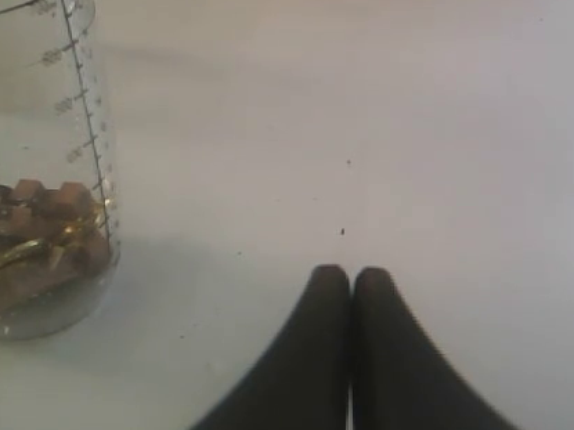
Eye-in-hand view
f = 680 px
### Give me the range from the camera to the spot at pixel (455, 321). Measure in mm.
305 millimeters

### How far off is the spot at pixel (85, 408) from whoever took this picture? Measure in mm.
279 millimeters

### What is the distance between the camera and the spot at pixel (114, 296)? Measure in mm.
319 millimeters

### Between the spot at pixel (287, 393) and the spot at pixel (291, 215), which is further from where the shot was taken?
the spot at pixel (291, 215)

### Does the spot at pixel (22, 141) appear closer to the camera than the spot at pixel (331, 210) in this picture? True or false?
true

